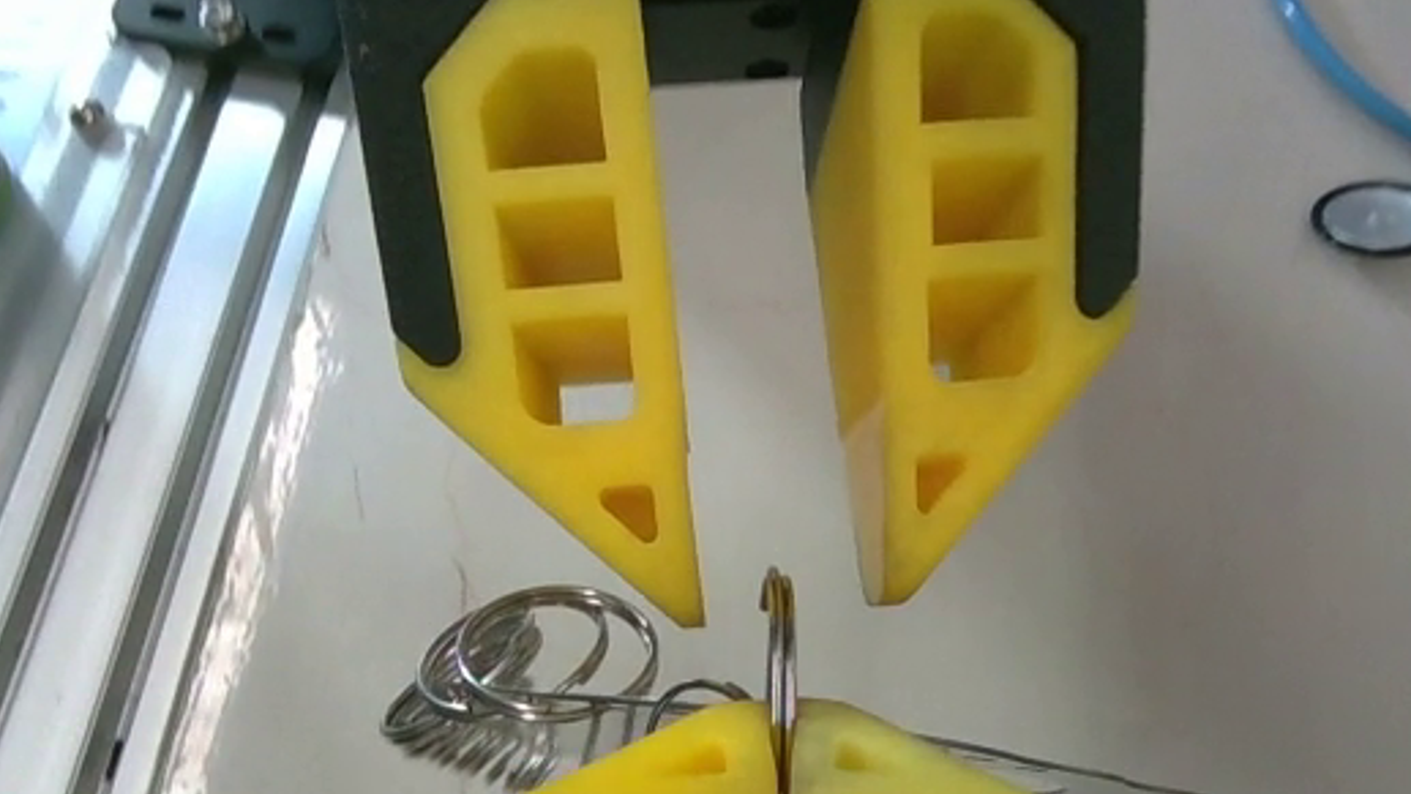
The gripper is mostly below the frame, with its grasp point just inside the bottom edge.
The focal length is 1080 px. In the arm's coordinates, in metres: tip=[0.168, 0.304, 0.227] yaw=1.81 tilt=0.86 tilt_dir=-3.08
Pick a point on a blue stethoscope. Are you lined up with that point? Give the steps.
Blue stethoscope: at (1385, 219)
Spot straight below the gripper: (621, 781)
Offset right in the picture ≈ 0.261 m
Offset up in the picture ≈ 0.194 m
Picture right, in the arm's axes = (cos(yaw), sin(yaw)) = (cos(1.81), sin(1.81)) = (-0.237, 0.972)
Picture up, in the arm's axes = (-sin(yaw), cos(yaw)) = (-0.972, -0.237)
Move = offset right * picture right + offset up * picture up = 0.261 * (-0.237, 0.972) + 0.194 * (-0.972, -0.237) = (-0.250, 0.208) m
New position = tip + move = (0.168, 0.304) + (-0.250, 0.208) = (-0.082, 0.512) m
Length of the move = sqrt((-0.250)^2 + 0.208^2) = 0.325 m
Lined up (within 0.02 m)? 0.325 >= 0.02, so no
